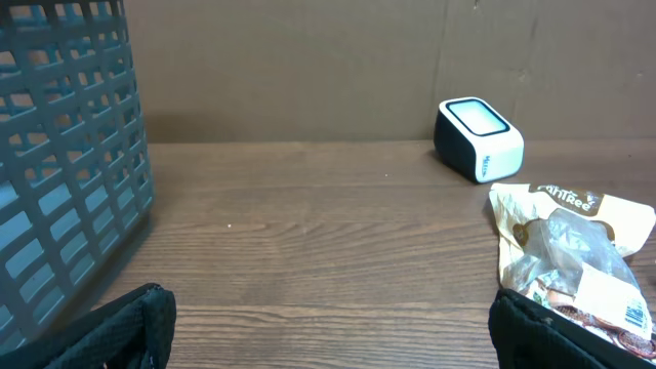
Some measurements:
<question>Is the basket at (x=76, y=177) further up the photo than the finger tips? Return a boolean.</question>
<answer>true</answer>
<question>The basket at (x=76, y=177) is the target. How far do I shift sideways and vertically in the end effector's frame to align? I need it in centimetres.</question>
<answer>19.4 left / 3.5 down</answer>
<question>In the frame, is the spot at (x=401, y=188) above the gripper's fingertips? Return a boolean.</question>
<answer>true</answer>
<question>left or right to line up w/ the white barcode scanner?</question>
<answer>right</answer>
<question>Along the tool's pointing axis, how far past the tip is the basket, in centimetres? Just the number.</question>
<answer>15.9</answer>
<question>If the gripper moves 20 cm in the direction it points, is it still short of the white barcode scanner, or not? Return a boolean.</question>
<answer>true</answer>
